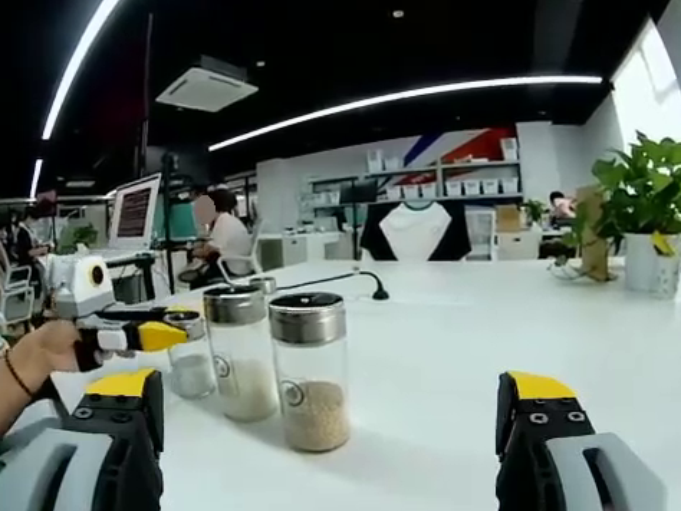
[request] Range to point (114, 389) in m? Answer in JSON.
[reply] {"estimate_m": 0.08}
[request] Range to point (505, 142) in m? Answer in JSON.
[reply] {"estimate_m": 4.31}
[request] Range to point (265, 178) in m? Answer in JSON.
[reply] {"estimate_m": 6.13}
